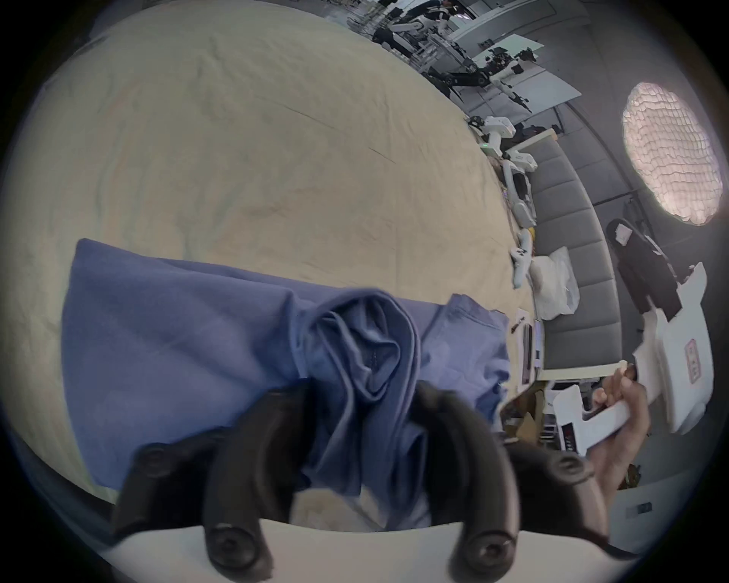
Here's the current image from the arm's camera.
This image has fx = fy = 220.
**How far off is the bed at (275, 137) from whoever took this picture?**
I'd say 14.9 cm.

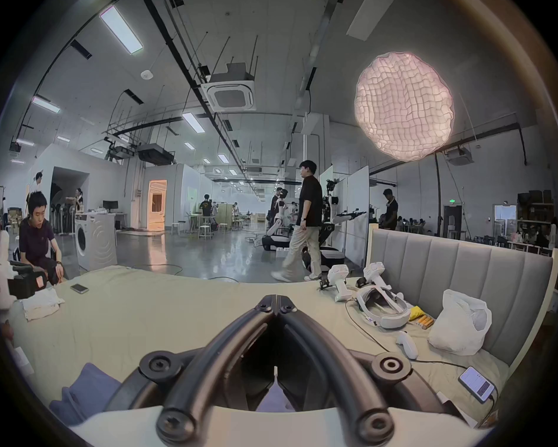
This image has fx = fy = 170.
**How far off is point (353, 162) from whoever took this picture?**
I'd say 635.5 cm.

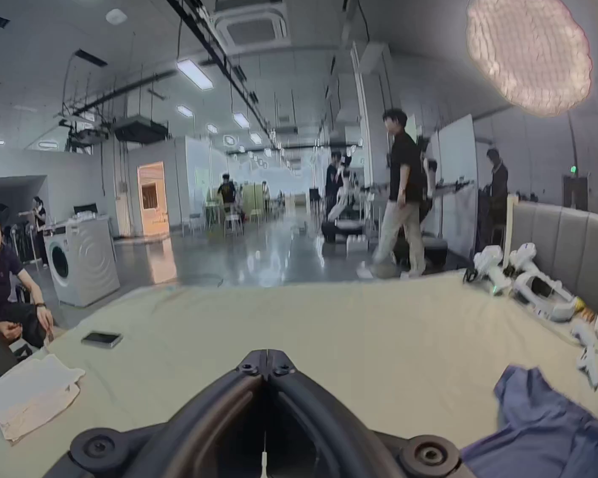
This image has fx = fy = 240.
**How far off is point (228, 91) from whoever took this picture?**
I'd say 567.1 cm.

